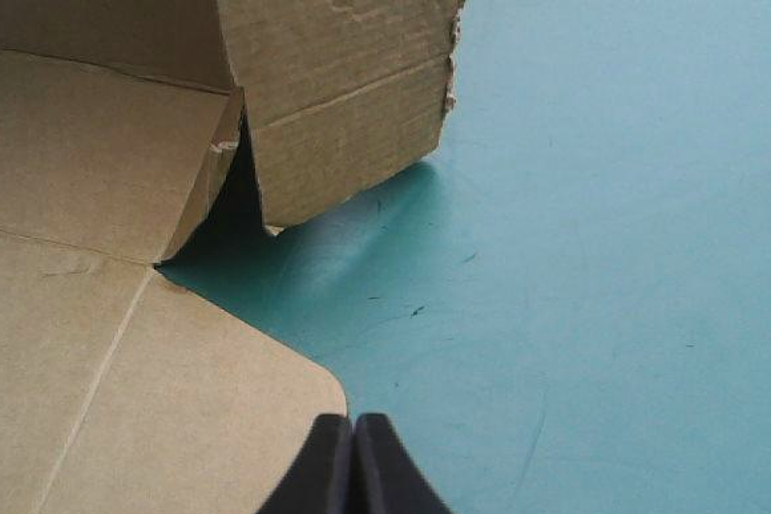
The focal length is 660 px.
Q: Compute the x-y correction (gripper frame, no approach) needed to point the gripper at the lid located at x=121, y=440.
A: Left 8.4 centimeters, then down 6.5 centimeters
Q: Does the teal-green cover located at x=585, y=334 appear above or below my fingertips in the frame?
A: Above
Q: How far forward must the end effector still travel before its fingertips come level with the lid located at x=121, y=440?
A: 10.4 centimeters
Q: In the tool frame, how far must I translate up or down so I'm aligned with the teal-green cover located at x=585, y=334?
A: Down 3.3 centimeters
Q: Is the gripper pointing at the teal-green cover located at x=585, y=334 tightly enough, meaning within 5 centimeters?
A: No
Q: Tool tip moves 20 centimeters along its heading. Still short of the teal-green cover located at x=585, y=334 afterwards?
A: No
